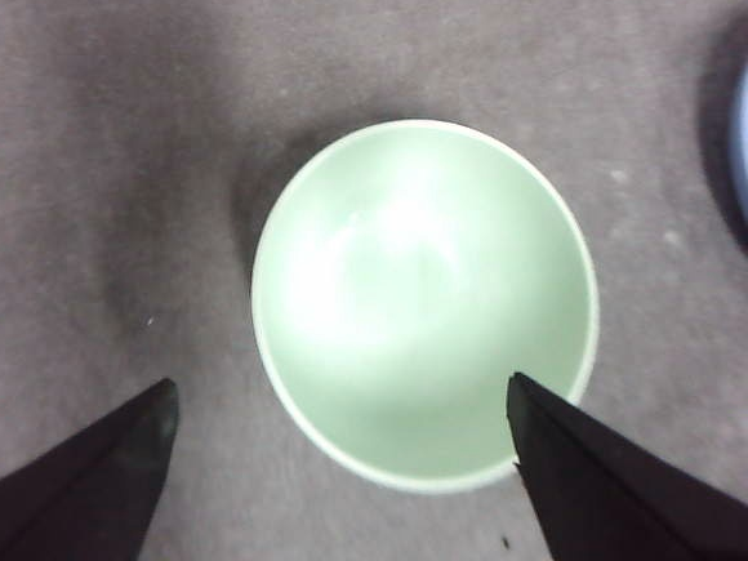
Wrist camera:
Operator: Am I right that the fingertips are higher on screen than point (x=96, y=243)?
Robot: No.
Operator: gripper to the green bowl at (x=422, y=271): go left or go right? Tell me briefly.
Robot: Right, I think.
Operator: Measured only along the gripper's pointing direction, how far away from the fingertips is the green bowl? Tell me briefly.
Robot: Roughly 14.7 cm ahead of the tips.
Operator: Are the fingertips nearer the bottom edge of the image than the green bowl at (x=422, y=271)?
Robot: Yes.
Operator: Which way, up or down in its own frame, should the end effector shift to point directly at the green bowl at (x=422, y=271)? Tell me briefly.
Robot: It's down.
